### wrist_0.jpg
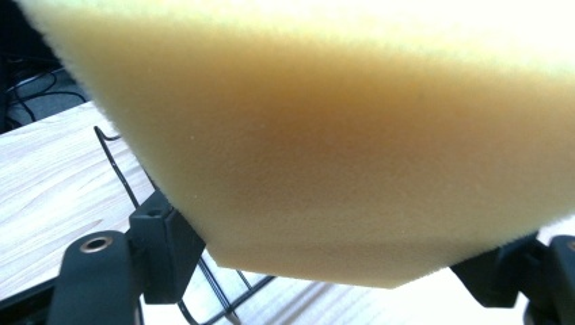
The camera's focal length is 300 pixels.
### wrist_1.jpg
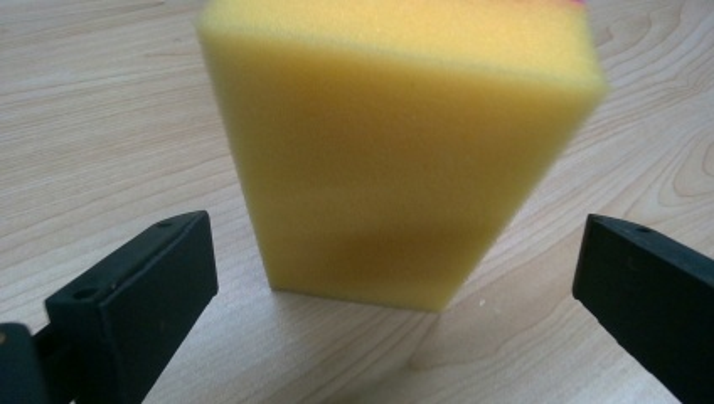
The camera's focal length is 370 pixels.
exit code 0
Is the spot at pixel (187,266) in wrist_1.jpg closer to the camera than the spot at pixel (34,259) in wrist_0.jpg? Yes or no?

Yes

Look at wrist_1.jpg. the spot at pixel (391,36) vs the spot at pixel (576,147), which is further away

The spot at pixel (576,147)

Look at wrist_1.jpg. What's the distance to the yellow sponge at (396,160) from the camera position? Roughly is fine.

8cm

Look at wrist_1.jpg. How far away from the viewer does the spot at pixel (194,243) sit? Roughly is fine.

8cm

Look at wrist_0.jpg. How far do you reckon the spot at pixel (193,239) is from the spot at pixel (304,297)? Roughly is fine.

16cm

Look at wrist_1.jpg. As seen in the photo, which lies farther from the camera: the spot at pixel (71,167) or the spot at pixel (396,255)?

The spot at pixel (71,167)

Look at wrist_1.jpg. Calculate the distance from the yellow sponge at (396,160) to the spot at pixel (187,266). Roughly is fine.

5cm

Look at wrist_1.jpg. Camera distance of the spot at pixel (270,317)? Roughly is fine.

14cm

